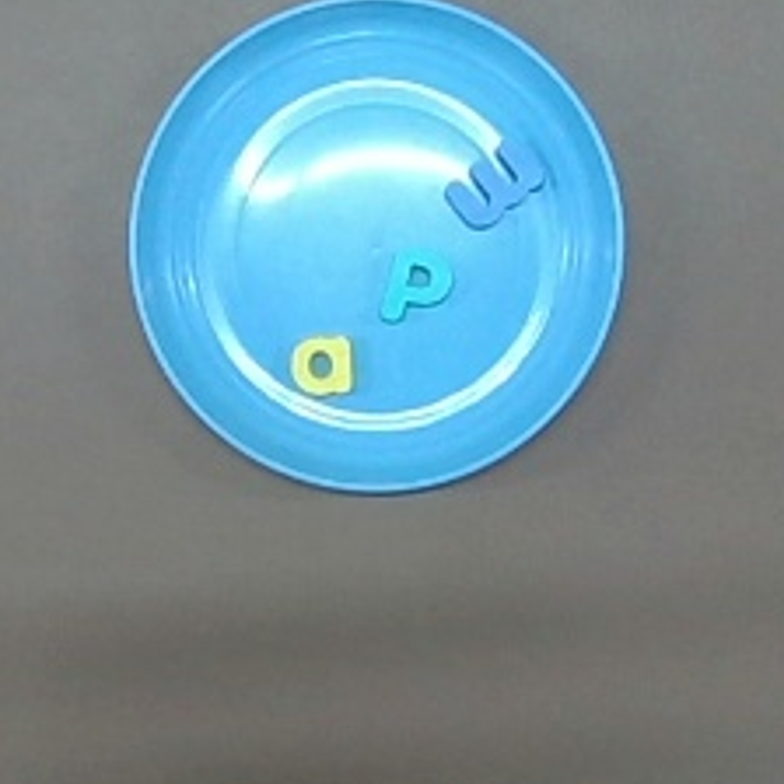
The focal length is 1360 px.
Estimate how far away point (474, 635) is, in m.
0.584
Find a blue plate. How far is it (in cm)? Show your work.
Pixel: (376, 208)
Endpoints: (131, 243), (621, 243)
Apparent size = 621 - 131 = 490 px
True size: about 19.7 cm
Depth = focal length * true size / apparent size = 1360 * 19.7 / 490 = 54.7 cm
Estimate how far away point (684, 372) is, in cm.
57.0
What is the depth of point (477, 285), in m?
0.561
